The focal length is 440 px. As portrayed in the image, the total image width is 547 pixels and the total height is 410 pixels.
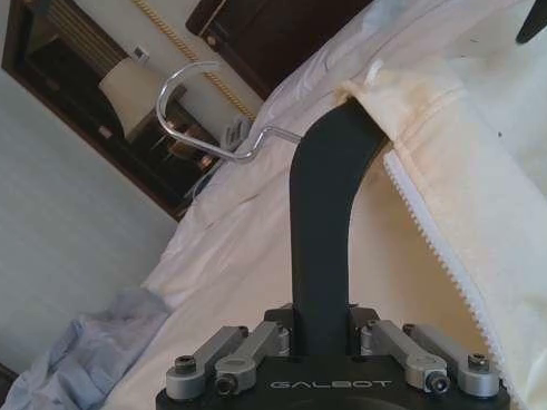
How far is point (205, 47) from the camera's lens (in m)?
2.279

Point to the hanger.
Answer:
(325, 224)

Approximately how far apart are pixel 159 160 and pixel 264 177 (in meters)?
2.704

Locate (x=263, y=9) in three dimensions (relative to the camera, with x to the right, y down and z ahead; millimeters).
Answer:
(-41, -843, 1917)

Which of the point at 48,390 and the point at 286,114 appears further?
the point at 286,114

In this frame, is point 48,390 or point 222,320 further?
point 48,390

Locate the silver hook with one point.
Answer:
(159, 109)

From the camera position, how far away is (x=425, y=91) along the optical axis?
228 mm

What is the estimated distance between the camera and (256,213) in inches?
34.08

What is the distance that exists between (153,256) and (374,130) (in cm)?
348.4

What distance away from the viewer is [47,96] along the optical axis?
3.328 meters

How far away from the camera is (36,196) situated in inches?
125.40

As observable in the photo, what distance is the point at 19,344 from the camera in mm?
2865

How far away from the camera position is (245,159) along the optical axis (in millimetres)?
1140

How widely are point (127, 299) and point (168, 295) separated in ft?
1.070

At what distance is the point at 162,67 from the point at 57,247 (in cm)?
154.4

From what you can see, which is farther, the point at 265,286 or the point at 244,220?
the point at 244,220

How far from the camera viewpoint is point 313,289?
201mm

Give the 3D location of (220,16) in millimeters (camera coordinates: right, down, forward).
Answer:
(-242, -861, 2035)
